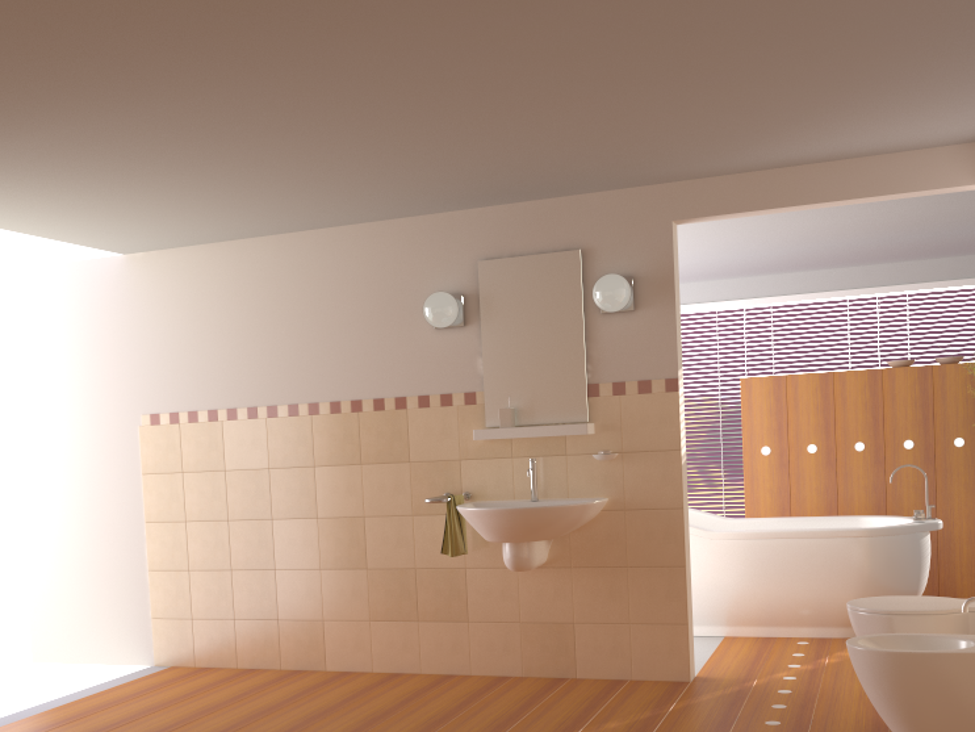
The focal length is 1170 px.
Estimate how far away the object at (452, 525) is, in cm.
555.9
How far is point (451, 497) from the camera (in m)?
5.557
